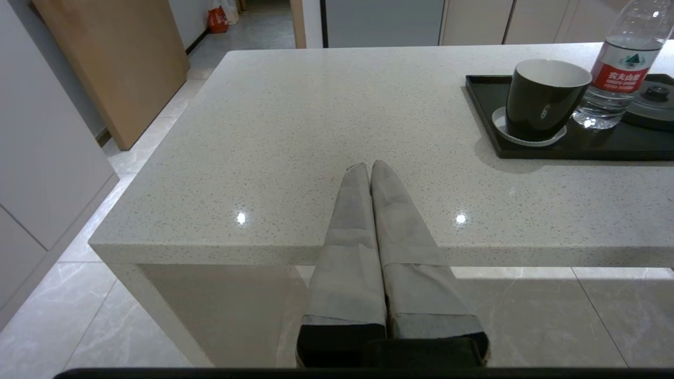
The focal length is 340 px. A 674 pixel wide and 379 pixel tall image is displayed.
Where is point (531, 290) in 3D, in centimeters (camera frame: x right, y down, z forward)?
(67.0, 33.1, 117.5)

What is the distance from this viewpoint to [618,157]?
0.465 meters

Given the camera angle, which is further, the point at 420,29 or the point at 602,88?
the point at 420,29

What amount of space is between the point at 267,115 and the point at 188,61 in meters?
2.576

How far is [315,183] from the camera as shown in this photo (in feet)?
1.467

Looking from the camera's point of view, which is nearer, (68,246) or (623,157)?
(623,157)

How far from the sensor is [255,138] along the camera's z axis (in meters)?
0.531

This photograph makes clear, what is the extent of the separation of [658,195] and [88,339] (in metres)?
1.455

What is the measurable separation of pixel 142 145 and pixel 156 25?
2.943 feet

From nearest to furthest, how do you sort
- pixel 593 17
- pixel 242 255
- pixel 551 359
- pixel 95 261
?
pixel 242 255, pixel 551 359, pixel 95 261, pixel 593 17

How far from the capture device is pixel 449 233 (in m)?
0.382

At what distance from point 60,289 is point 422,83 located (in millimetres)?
1422

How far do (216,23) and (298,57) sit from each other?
10.529 feet

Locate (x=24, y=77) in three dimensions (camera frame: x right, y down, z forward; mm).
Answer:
(-1090, -407, 1183)

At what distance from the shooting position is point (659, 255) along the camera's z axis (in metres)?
0.368

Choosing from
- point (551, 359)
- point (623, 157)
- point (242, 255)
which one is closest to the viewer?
point (242, 255)

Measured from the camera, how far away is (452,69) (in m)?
0.709

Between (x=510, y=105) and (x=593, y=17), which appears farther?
(x=593, y=17)

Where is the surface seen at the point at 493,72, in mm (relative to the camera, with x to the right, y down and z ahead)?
(314, -245, 686)

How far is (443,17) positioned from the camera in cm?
180.4

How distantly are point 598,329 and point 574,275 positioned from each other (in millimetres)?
196

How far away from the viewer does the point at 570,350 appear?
103.8cm

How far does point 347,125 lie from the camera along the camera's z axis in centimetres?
55.6
